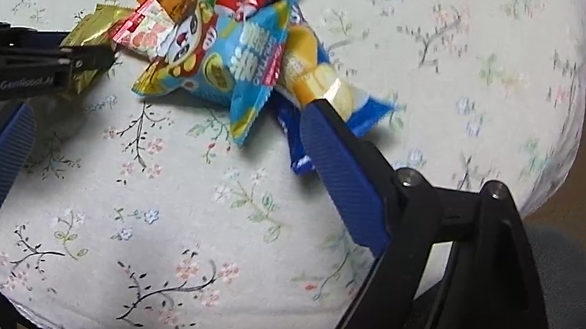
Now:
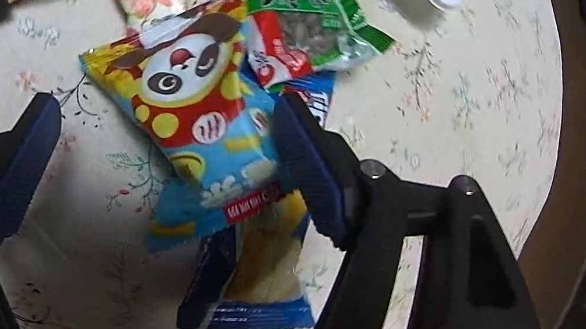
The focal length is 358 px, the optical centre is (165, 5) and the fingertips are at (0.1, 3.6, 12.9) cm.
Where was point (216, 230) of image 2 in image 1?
[267, 98]
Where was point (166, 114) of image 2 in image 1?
[188, 59]
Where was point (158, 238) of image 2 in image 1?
[242, 136]
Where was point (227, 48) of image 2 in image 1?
[197, 8]
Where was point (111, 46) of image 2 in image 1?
[146, 71]
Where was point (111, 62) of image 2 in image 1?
[150, 76]
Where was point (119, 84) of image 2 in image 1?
[159, 77]
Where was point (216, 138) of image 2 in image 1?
[215, 38]
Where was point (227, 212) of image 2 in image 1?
[262, 80]
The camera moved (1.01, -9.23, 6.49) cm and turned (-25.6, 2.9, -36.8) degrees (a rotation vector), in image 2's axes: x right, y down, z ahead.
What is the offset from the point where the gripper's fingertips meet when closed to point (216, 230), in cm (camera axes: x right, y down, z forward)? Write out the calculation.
In image 1: (267, 98)
Lens distortion: too large to triangulate
Depth by eye ≈ 11.1 cm
Right of the camera ≈ 1.8 cm
Down from the camera ≈ 8.2 cm
From the fingertips = (right, down, depth) − fingertips = (1.8, 8.2, 11.1) − (0.1, 3.6, 12.9) = (1.7, 4.6, -1.8) cm
Between the fingers? no
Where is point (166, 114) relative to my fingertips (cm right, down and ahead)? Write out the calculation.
In image 1: (188, 59)
Lens distortion: small
Without the rotation = (188, 59) rotated by (25.6, -2.9, 36.8) degrees = (185, -96)
Parallax in y = -96 − 114 = -210 px
Pixels from centre = -96 − 5 = -101 px
Depth = (focal length × move down − pixels from centre × move ahead) ÷ parallax = (358 × (-9.23) − (-101) × 6.49) ÷ (-210) = (-3304.34 − (-655.49)) ÷ (-210) = -2648.85 ÷ (-210) = 12.6 cm
Right of the camera ≈ 0.0 cm
Down from the camera ≈ 4.0 cm
From the fingertips = (right, down, depth) − fingertips = (0.0, 4.0, 12.6) − (0.1, 3.6, 12.9) = (-0.1, 0.4, -0.3) cm
Between the fingers? yes
